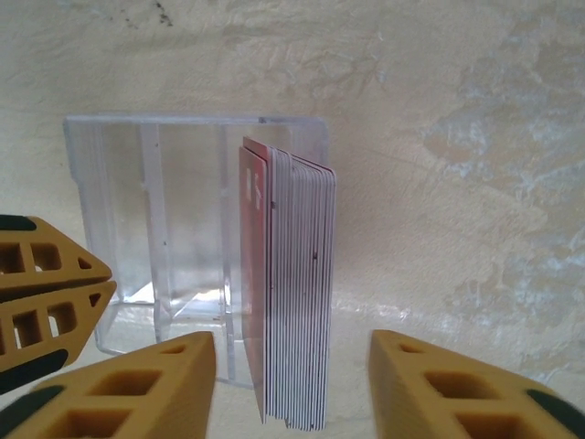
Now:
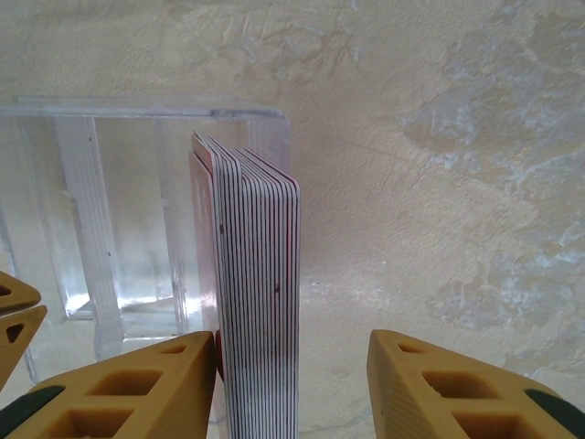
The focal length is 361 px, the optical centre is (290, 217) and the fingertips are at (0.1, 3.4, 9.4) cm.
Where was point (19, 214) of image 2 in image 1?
[94, 209]
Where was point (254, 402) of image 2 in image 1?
[291, 355]
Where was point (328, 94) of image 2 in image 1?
[357, 110]
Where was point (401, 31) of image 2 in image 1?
[421, 57]
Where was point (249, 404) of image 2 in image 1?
[286, 357]
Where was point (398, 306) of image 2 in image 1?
[418, 303]
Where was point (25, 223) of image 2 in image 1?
[98, 216]
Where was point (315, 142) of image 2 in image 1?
[345, 151]
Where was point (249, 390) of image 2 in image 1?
[288, 344]
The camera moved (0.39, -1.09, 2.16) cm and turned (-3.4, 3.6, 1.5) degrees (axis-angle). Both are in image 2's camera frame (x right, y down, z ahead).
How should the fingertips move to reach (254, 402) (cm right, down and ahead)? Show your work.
In image 1: (291, 355)
Lens distortion: small
With the camera's turn undone = (291, 355) rotated by (3.4, -3.6, -1.5) degrees = (272, 331)
Shift in y = 331 - 402 = -71 px
Pixels from centre = 331 - 217 = 114 px
Depth = (focal length × move down - pixels from centre × move ahead) / shift = (361 × (-1.09) - 114 × 2.16) / (-71) = (-393.49 - 246.24) / (-71) = -639.73 / (-71) = 9.0 cm
Right of the camera = (x - centre x) × depth / focal length = (254 - 290) × 9.0 / 361 = -0.9 cm
Down from the camera = (y - centre y) × depth / focal length = (402 - 217) × 9.0 / 361 = 4.6 cm
Offset = (right, down, depth) - fingertips = (-0.9, 4.6, 9.0) - (0.1, 3.4, 9.4) = (-1.0, 1.2, -0.4) cm
Between the fingers? yes
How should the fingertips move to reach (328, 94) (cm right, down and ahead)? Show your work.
In image 1: (357, 110)
Lens distortion: small
With the camera's turn undone = (357, 110) rotated by (3.4, -3.6, -1.5) degrees = (332, 86)
Shift in y = 86 - 94 = -8 px, too small to triangulate
Depth ≈ 14.2 cm
Right of the camera = (x - centre x) × depth / focal length = (328 - 290) × 14.2 / 361 = 1.5 cm
Down from the camera = (y - centre y) × depth / focal length = (94 - 217) × 14.2 / 361 = -4.8 cm
Offset = (right, down, depth) - fingertips = (1.5, -4.8, 14.2) - (0.1, 3.4, 9.4) = (1.4, -8.2, 4.8) cm
Between the fingers? no
